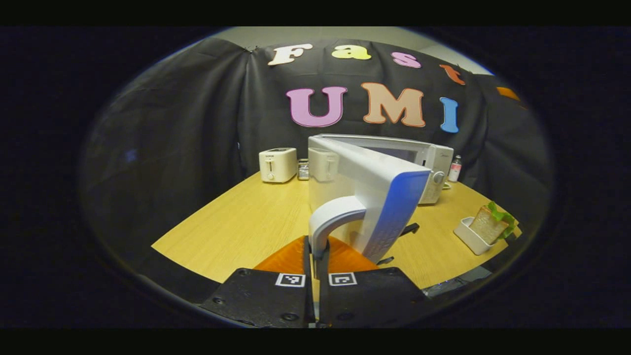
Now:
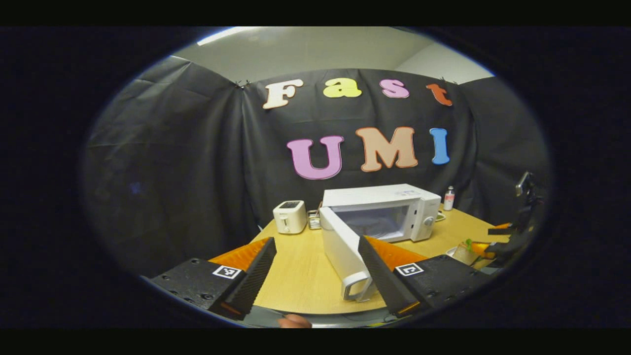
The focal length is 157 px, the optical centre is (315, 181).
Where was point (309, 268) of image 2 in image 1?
[288, 217]
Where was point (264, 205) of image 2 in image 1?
[254, 155]
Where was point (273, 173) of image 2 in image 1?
[268, 121]
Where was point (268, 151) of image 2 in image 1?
[266, 98]
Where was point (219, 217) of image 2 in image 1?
[203, 163]
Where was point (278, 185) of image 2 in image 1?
[272, 133]
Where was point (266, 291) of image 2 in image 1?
[228, 238]
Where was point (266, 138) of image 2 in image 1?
[266, 87]
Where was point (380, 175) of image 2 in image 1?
[383, 129]
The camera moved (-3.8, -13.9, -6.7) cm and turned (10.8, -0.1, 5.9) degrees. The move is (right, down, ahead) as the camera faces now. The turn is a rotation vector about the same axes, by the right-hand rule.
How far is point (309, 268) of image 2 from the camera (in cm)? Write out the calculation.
Match in image 1: (288, 217)
Lens distortion: too large to triangulate
Estimated depth ≈ 44.6 cm
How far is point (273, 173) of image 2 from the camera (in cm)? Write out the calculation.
Match in image 1: (268, 121)
Lens distortion: too large to triangulate
Estimated depth ≈ 87.8 cm
